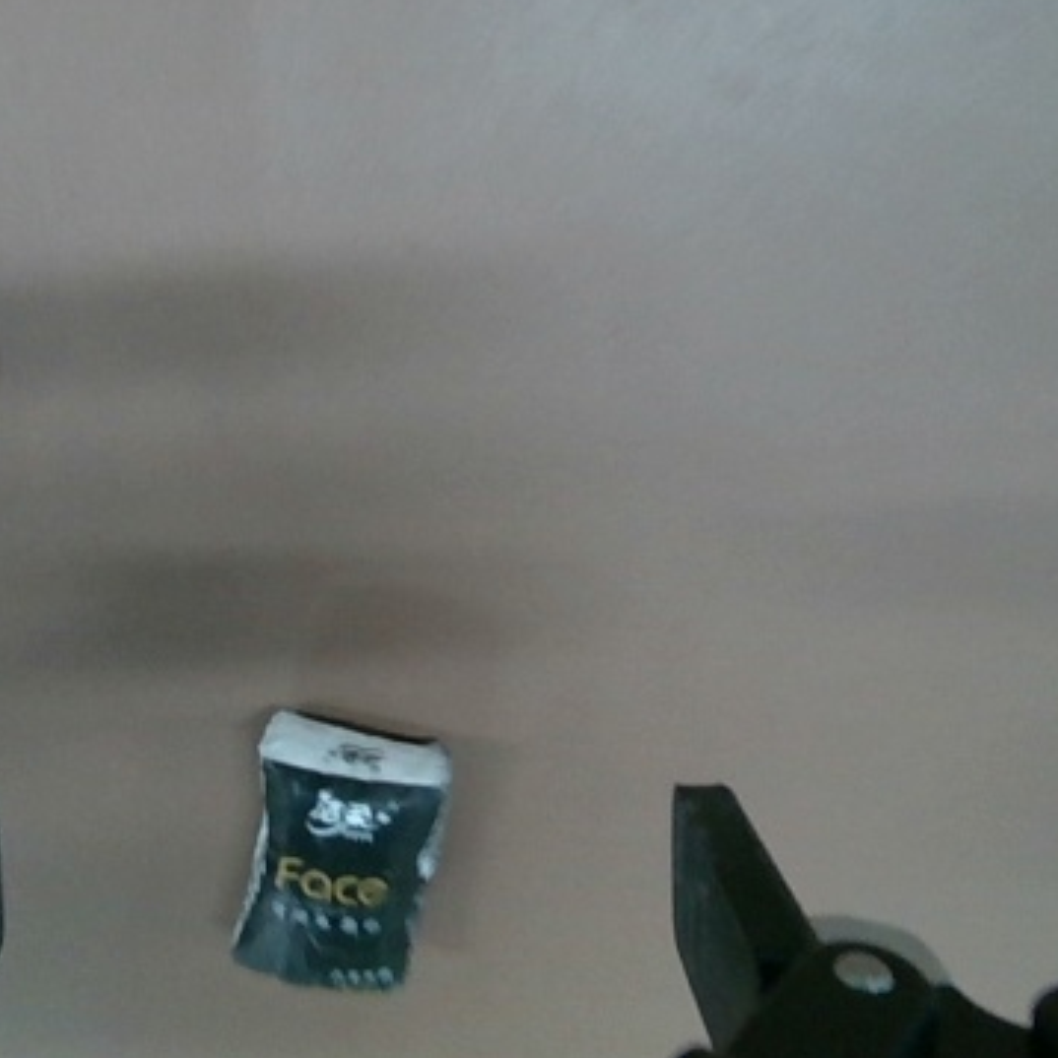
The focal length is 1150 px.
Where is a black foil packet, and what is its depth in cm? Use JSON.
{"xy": [341, 849], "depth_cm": 32.3}
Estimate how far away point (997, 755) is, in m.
0.337
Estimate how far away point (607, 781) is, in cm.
34.5
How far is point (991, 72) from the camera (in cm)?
29.5
